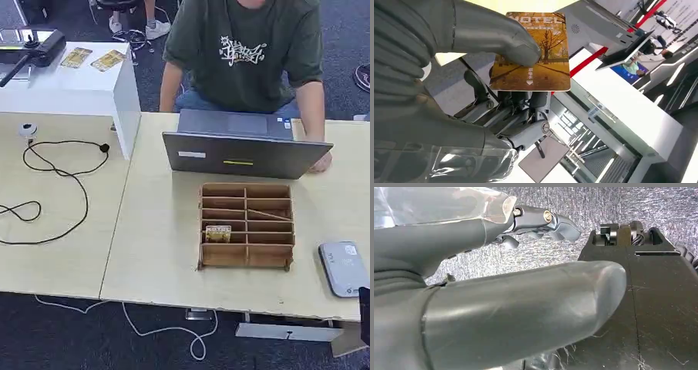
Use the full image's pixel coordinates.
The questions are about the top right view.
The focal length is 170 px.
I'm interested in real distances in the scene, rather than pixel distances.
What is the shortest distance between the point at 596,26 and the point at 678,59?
627.3 cm

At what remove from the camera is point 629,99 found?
3.429 meters

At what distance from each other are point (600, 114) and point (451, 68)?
307.6 centimetres

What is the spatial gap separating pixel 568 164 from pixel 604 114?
49.80 inches

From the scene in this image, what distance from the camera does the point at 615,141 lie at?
3.802 meters

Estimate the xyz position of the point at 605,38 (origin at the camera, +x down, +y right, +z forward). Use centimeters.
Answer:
(-45.2, 57.9, 136.2)

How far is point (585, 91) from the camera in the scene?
136.05 inches

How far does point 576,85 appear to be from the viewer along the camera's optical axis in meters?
3.563

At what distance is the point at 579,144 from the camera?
4.087 metres

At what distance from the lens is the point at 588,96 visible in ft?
11.385

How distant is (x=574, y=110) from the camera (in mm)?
4205

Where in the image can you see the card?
(542,57)

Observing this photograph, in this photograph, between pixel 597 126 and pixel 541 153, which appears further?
pixel 597 126

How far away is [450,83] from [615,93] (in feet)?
10.150

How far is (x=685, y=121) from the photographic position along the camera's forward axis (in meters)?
3.396

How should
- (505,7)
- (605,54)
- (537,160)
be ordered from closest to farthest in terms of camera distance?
1. (505,7)
2. (537,160)
3. (605,54)

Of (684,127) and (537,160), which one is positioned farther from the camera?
(684,127)

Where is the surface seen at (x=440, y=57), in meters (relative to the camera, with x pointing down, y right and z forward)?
(-0.081, -0.217, 0.373)
